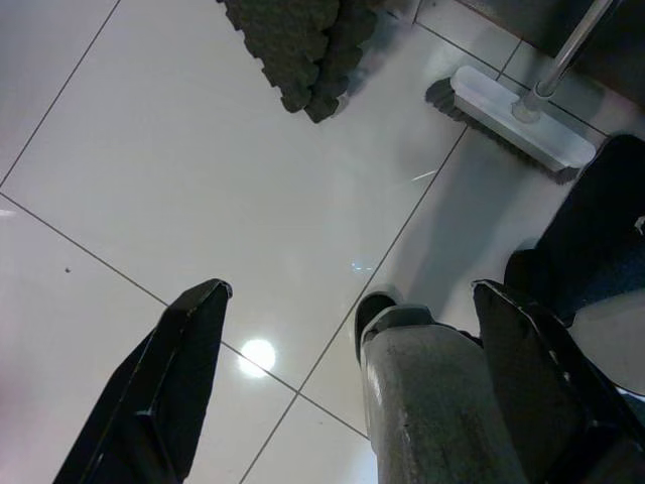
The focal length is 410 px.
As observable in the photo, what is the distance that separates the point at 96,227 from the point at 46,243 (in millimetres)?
83

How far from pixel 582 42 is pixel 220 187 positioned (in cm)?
49.6

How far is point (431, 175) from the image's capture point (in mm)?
611

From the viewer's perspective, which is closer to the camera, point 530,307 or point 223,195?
point 530,307

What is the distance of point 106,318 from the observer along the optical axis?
64.1 centimetres

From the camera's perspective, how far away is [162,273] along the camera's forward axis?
63.6 cm

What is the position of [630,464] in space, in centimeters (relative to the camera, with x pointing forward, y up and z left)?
(6.6, -3.6, -5.0)

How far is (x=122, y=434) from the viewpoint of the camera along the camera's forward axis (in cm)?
6.4

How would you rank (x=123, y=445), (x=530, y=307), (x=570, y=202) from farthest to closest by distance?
1. (x=570, y=202)
2. (x=530, y=307)
3. (x=123, y=445)

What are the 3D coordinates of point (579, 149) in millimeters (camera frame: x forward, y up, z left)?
(545, 126, -345)

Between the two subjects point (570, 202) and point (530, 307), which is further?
point (570, 202)

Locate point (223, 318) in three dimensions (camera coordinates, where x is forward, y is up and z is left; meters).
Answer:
(0.107, -0.020, 0.026)

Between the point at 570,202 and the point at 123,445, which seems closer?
the point at 123,445

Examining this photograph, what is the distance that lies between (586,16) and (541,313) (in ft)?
1.520

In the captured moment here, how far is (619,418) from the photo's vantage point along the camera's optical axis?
0.217 ft

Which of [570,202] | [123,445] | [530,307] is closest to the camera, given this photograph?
[123,445]

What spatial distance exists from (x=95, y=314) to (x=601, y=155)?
2.552 ft

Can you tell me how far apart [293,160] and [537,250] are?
1.222 feet

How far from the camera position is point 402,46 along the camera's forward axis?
623 millimetres

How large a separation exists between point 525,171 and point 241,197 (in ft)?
1.419

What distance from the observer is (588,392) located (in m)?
0.069

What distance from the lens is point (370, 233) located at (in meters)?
0.617

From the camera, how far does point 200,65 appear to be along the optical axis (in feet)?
2.067
